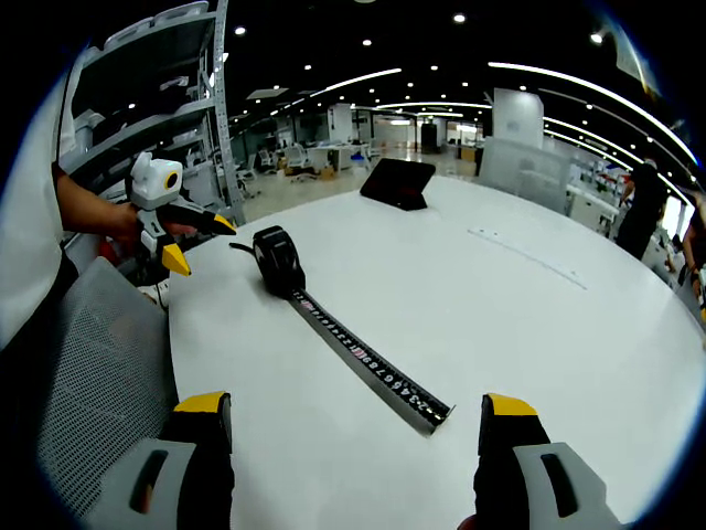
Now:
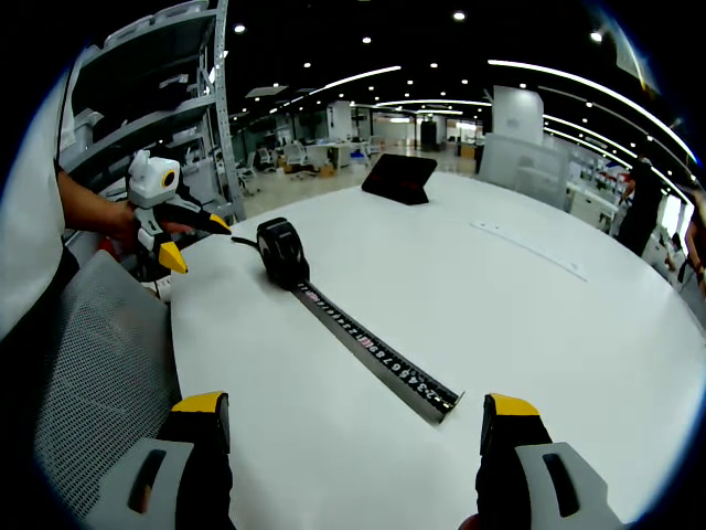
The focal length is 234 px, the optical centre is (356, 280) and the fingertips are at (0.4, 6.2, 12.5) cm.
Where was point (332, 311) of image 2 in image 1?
[327, 321]
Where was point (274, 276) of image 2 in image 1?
[269, 285]
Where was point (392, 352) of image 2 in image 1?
[385, 363]
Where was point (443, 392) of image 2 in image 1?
[434, 404]
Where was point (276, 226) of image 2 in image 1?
[271, 236]
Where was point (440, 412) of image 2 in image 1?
[432, 424]
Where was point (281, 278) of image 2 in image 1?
[277, 287]
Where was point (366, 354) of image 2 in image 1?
[359, 365]
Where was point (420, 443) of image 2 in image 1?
[412, 453]
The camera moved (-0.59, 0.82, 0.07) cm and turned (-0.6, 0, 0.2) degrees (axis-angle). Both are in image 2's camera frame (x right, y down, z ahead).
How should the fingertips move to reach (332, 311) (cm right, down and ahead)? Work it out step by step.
In image 1: (327, 321)
Lens distortion: small
Without the rotation = (327, 321) rotated by (0.6, 0, -0.2) degrees = (327, 319)
Shift in y = 319 − 311 = 8 px, too small to triangulate
Estimated depth ≈ 25.4 cm
Right of the camera = (x − centre x) × depth ÷ focal length = (332 − 356) × 25.4 ÷ 234 = -2.6 cm
Down from the camera = (y − centre y) × depth ÷ focal length = (311 − 280) × 25.4 ÷ 234 = 3.4 cm
Offset = (right, down, depth) − fingertips = (-2.6, 3.4, 25.4) − (0.4, 6.2, 12.5) = (-3.0, -2.8, 12.9) cm
Between the fingers? no
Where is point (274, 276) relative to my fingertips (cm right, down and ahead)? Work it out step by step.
In image 1: (269, 285)
Lens distortion: small
Without the rotation = (269, 285) rotated by (0.6, 0, -0.2) degrees = (269, 283)
Shift in y = 283 − 276 = 7 px, too small to triangulate
Estimated depth ≈ 31.7 cm
Right of the camera ≈ -11.6 cm
Down from the camera ≈ -0.5 cm
Offset = (right, down, depth) − fingertips = (-11.6, -0.5, 31.7) − (0.4, 6.2, 12.5) = (-12.0, -6.7, 19.2) cm
Between the fingers? no
